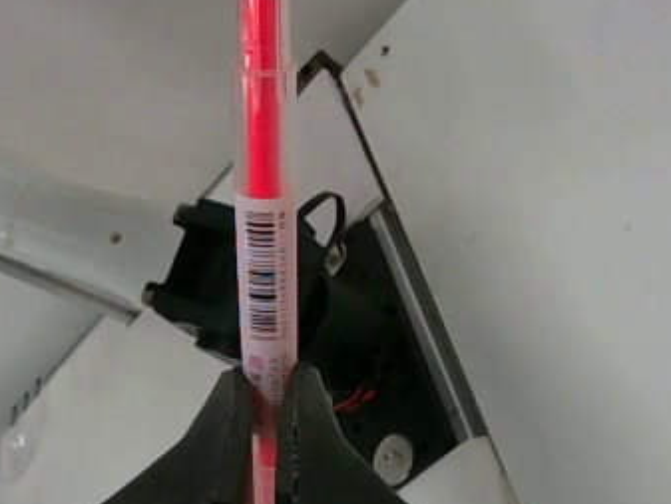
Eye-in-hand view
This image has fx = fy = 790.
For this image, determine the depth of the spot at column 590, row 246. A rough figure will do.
411 mm
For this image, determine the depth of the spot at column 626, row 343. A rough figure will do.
371 mm
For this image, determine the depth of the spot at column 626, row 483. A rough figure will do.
342 mm
